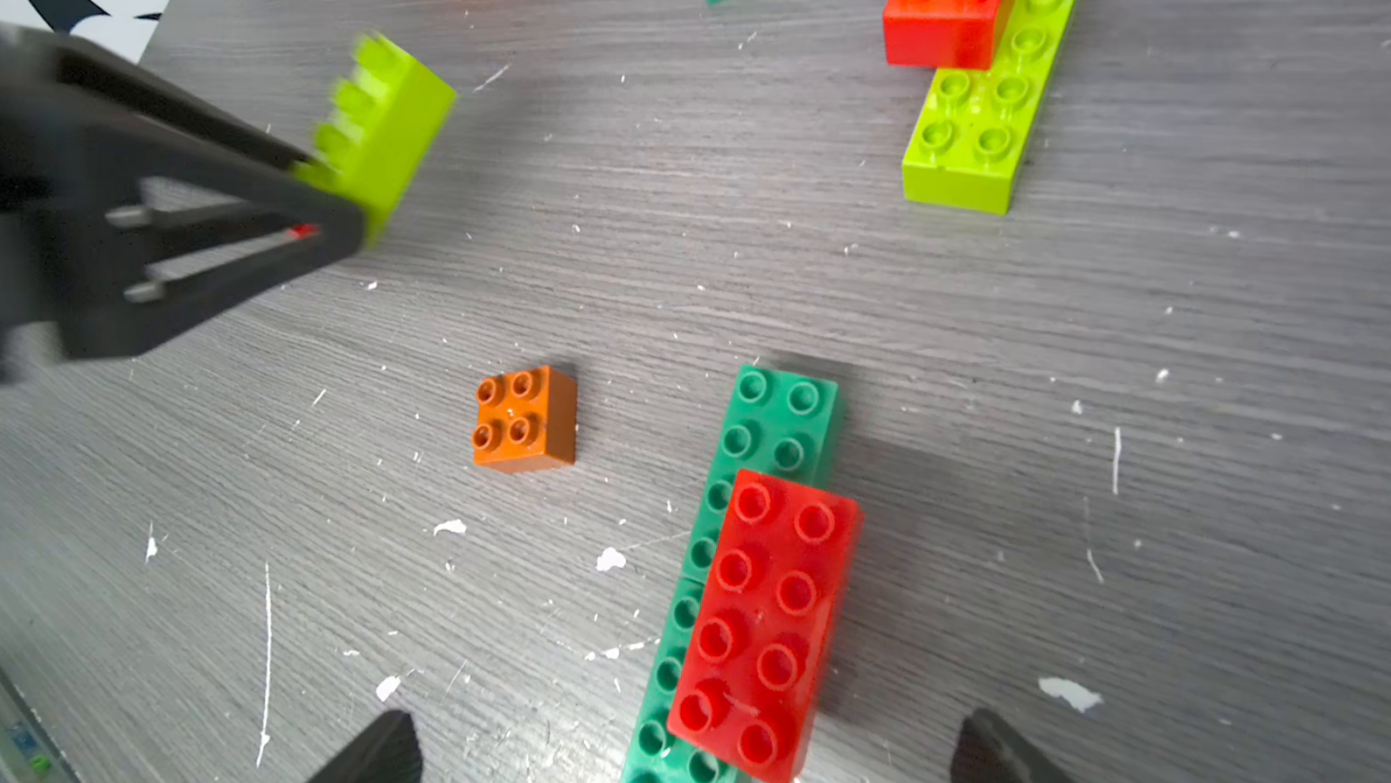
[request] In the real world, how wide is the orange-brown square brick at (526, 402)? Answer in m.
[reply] 0.035 m
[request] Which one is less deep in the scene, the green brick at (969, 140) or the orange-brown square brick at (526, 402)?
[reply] The green brick
